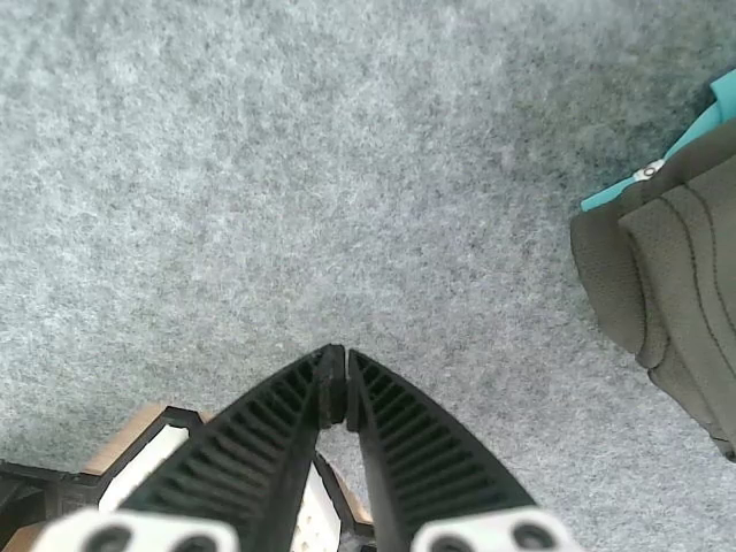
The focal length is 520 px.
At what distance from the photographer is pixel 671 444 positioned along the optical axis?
23.2 centimetres

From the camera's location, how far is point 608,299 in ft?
0.56

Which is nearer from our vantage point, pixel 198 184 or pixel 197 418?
pixel 198 184

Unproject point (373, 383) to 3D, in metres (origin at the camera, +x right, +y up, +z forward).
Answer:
(-0.001, -0.025, 0.119)

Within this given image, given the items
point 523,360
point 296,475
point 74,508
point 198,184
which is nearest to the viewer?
point 296,475

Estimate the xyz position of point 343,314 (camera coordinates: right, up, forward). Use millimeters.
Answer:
(-14, -15, 206)

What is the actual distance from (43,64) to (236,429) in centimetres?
14.6

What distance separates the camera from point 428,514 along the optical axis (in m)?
0.08

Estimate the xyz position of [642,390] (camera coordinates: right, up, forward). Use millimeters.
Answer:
(111, -48, 220)

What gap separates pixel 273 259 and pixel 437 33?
9.7 centimetres

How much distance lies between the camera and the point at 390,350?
0.21 m

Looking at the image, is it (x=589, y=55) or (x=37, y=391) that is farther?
(x=37, y=391)

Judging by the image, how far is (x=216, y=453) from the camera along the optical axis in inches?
3.57

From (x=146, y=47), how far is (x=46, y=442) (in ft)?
0.60

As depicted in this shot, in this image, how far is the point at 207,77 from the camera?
169 millimetres

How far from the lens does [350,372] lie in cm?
12.8

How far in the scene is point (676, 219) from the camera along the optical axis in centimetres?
13.9

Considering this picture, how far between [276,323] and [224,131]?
0.08 metres

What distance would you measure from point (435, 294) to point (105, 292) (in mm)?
129

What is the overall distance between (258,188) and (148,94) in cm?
4.5

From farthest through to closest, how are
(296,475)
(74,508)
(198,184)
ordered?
1. (74,508)
2. (198,184)
3. (296,475)

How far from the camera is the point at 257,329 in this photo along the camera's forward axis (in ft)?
0.69

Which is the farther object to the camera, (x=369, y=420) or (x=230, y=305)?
(x=230, y=305)
